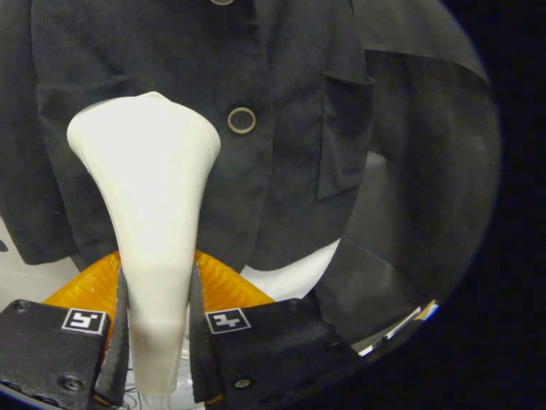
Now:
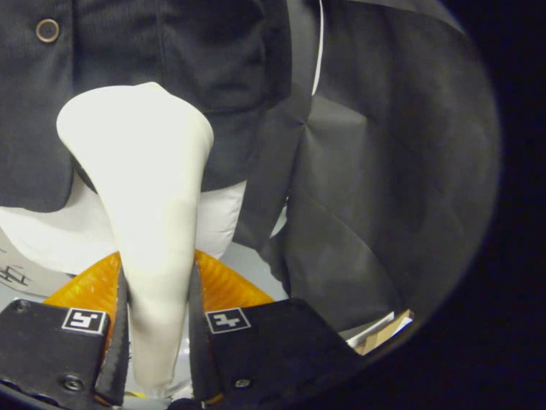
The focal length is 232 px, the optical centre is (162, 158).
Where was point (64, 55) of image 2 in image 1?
[260, 147]
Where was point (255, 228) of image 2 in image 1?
hidden
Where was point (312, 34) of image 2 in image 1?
hidden
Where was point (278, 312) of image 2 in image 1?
on the gripper
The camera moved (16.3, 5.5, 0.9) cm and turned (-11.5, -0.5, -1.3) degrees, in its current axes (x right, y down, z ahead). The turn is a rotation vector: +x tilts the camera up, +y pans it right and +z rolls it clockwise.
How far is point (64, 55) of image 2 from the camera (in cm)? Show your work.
Same point in image 1: (260, 147)
Lens distortion: too large to triangulate
Estimated depth ≈ 16.1 cm
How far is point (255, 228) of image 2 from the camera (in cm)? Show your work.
Same point in image 1: hidden, so can't triangulate
Estimated depth ≈ 103.9 cm
